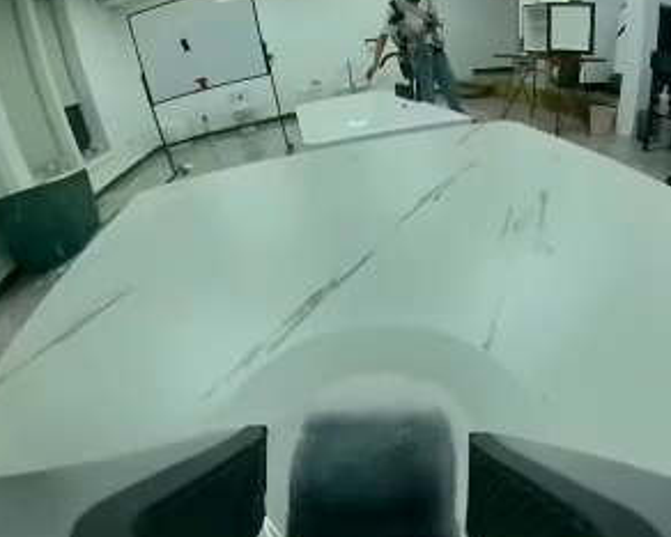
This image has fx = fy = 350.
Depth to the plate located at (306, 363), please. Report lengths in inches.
It's about 8.0 in away.

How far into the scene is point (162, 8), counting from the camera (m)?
That's 2.628 m.

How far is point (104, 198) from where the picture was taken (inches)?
Somewhere near 153.7 in.

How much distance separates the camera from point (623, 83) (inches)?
It's 96.0 in away.

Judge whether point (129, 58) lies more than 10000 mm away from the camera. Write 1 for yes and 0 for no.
0

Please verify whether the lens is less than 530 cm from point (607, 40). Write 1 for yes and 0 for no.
1

